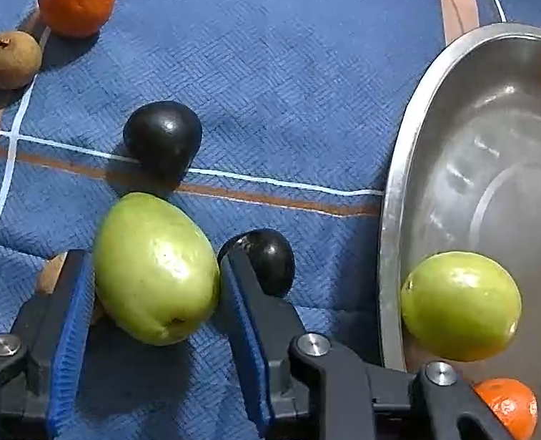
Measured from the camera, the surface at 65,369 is 0.08 m away.
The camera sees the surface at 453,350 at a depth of 0.15 m.
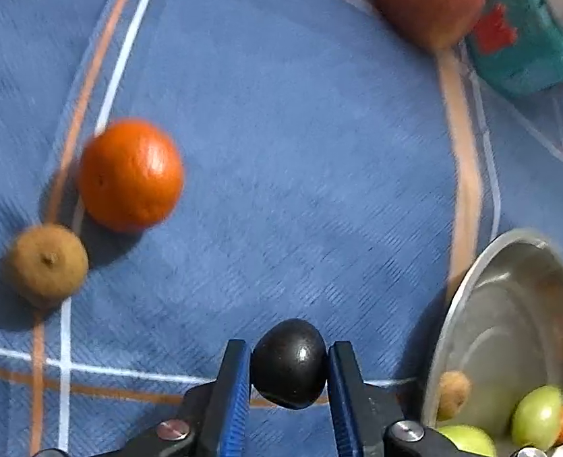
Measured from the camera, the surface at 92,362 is 0.12 m away.
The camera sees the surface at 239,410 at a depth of 0.10 m.
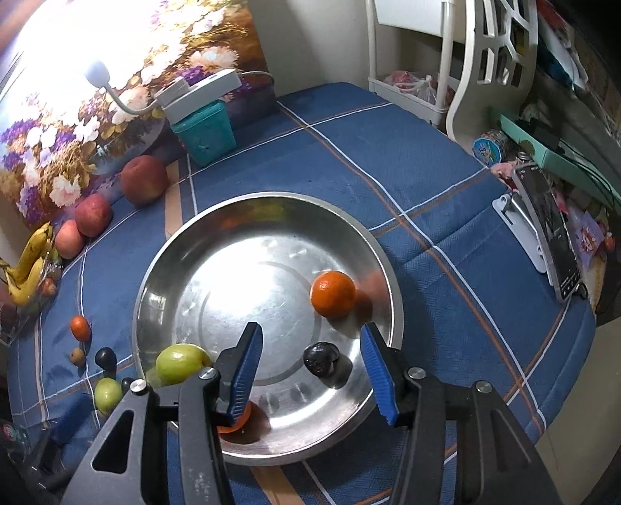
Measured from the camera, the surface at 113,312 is 0.22 m away.
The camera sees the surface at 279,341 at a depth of 0.19 m.
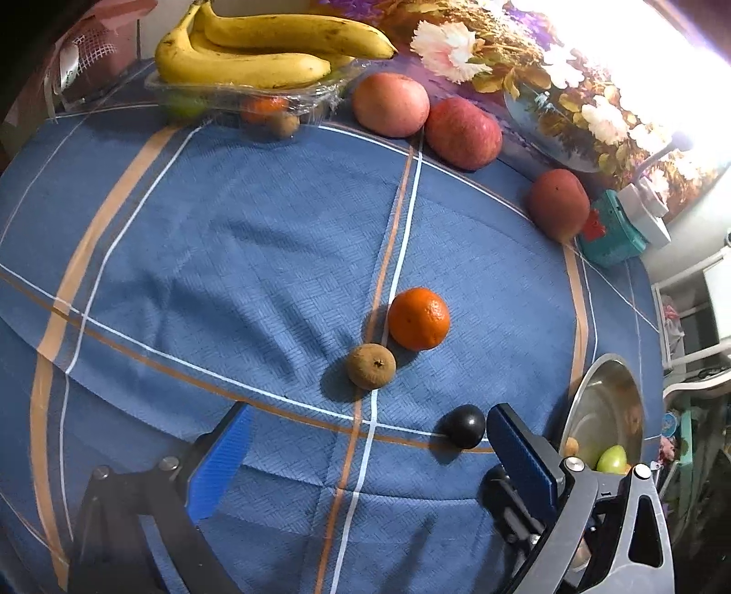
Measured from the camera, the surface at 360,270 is 0.18 m away.
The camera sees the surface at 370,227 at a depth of 0.19 m.
